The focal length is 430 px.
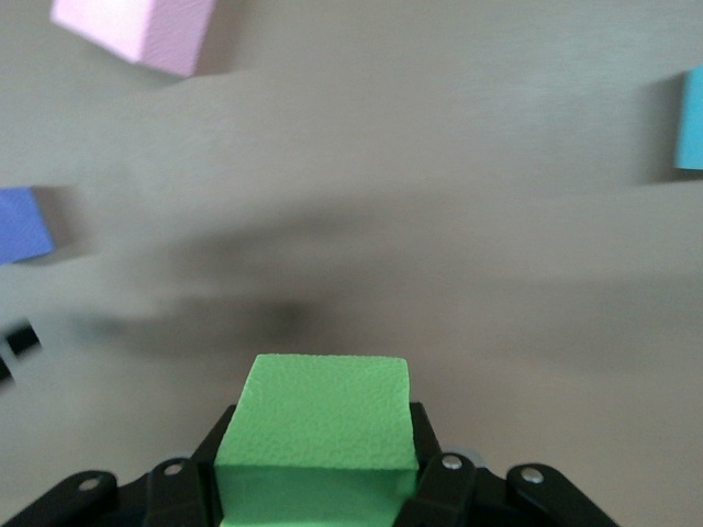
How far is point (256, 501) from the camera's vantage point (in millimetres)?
116

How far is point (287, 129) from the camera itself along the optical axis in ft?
1.036

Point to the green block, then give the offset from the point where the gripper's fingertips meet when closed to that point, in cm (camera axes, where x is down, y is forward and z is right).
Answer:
(315, 434), offset (-1.2, -4.4, 0.0)

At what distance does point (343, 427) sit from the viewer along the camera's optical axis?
0.402ft

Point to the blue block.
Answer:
(690, 120)

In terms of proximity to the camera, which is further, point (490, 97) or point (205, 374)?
point (205, 374)

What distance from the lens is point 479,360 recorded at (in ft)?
1.081

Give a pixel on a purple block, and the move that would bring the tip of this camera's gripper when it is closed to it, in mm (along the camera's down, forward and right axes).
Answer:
(21, 224), offset (-95, 200, -277)

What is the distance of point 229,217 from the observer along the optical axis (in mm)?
344

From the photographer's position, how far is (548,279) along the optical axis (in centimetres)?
30.3

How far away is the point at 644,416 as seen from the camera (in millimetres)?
314

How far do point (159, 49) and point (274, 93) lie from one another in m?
0.079

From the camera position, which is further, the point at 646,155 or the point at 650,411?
the point at 650,411

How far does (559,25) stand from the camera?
263mm

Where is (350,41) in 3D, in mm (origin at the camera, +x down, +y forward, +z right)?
(-154, 291, -2)

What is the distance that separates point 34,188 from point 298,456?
397 mm

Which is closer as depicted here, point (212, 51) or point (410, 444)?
point (410, 444)

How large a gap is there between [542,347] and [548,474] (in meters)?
0.231

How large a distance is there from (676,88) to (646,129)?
0.026 metres

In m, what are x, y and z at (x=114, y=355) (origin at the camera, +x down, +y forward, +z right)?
(0.087, 0.406, -0.230)

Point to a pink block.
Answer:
(137, 31)
